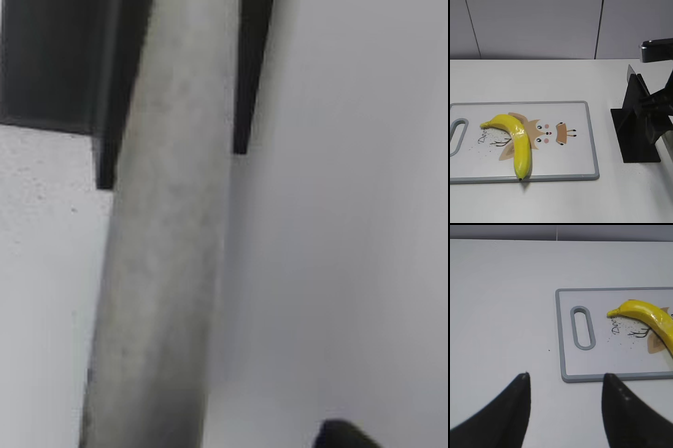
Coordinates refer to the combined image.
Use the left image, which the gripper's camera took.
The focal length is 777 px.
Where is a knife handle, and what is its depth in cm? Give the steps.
Location: (146, 340)
Opposite edges: (94, 334), (209, 351)
Apparent size = √((209 - 94)² + (351 - 334)²) = 116 px
Actual size ≈ 1.7 cm
Distance = focal length · actual size / apparent size = 777 · 1.7 / 116 = 11.4 cm
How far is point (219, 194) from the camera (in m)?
0.109
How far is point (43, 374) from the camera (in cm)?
26.4
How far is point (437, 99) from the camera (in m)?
0.241
